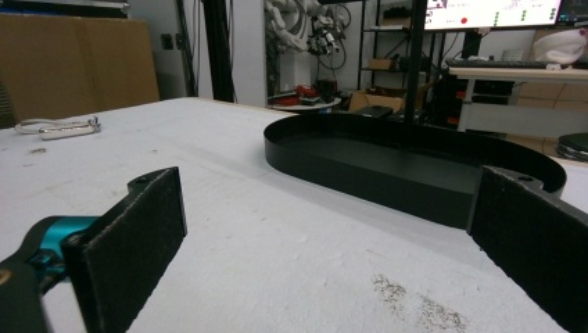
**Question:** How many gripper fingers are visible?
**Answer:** Two

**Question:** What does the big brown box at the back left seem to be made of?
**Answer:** Cardboard

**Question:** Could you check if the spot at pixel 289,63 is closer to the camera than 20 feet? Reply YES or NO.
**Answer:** YES

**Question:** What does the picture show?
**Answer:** Two black gripper fingers reach over a white tabletop holding a black oval tray, with a cluttered workshop or lab behind it.

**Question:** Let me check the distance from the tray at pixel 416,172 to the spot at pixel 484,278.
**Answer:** About 0.5 feet.

